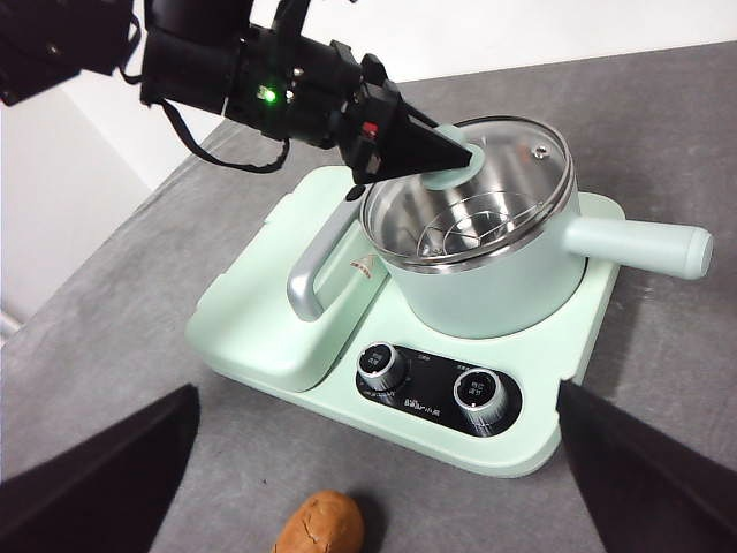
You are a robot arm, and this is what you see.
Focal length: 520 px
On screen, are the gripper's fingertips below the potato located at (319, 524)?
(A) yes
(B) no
B
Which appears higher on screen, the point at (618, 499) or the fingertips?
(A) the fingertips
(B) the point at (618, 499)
A
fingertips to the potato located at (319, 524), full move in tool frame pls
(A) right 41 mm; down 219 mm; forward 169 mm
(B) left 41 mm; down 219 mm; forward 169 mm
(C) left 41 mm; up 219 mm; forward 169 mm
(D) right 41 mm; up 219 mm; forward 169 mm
B
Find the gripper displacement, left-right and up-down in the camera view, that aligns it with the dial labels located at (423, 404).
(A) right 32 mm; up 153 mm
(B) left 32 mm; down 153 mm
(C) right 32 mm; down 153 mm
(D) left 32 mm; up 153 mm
C
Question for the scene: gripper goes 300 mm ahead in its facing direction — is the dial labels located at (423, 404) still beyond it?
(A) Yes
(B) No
B
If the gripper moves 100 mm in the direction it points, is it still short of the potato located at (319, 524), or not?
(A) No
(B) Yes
B
